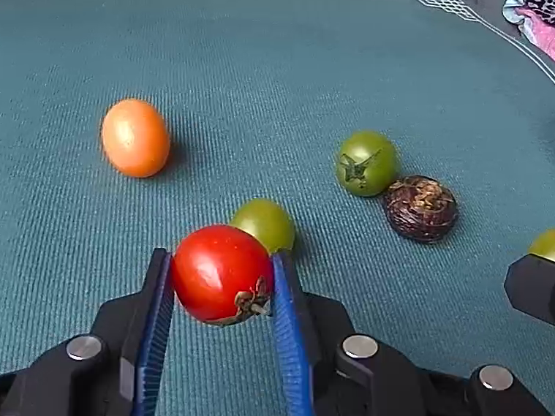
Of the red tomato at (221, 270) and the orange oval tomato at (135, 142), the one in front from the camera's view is the red tomato.
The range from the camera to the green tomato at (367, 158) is 224 mm.
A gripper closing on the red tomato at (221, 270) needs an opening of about 26 mm.
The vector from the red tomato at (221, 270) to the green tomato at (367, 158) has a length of 140 mm.
